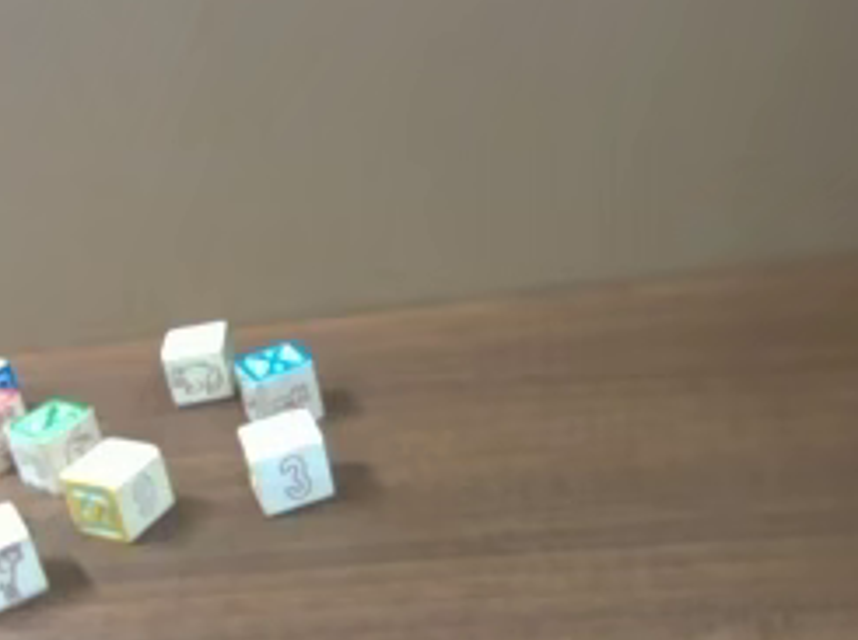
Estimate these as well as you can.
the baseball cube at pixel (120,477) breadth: 4.4 cm
